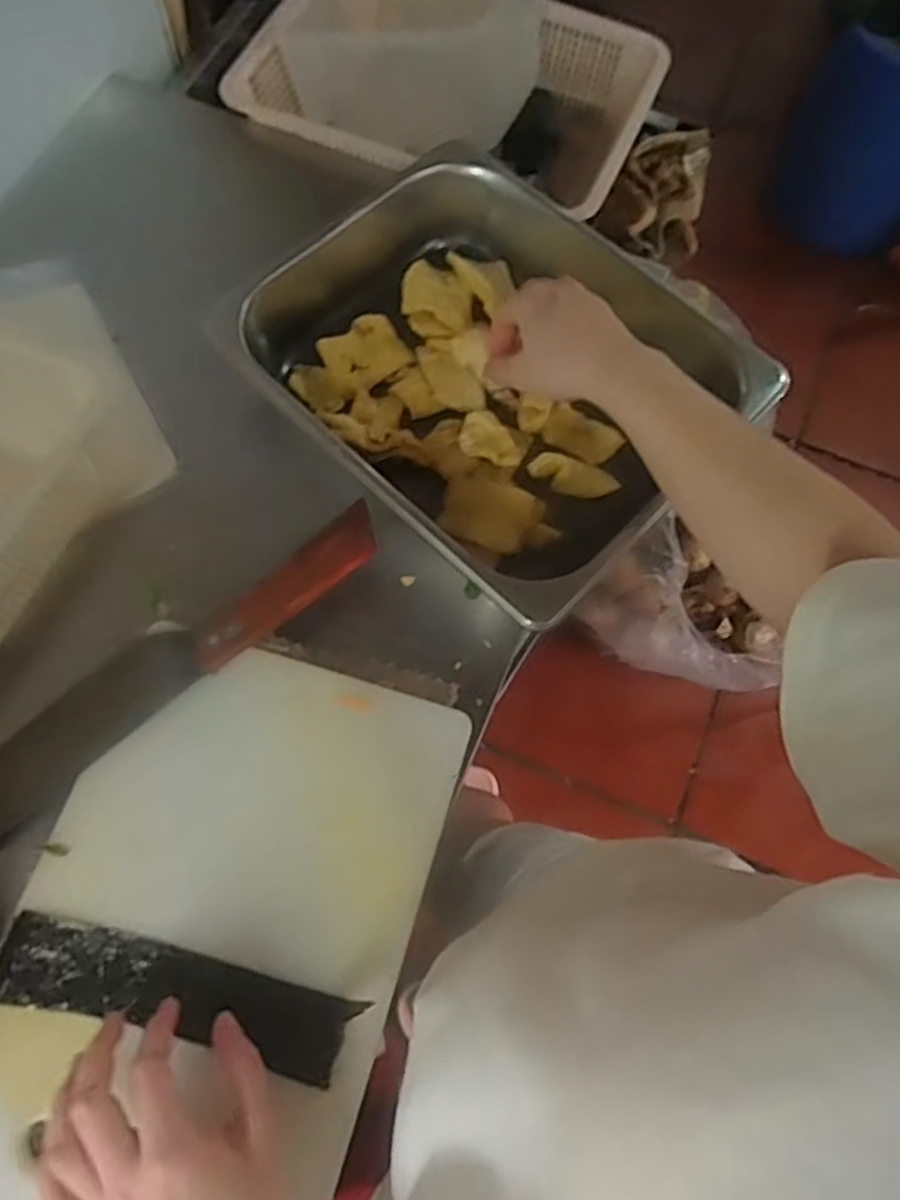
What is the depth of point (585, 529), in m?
0.52
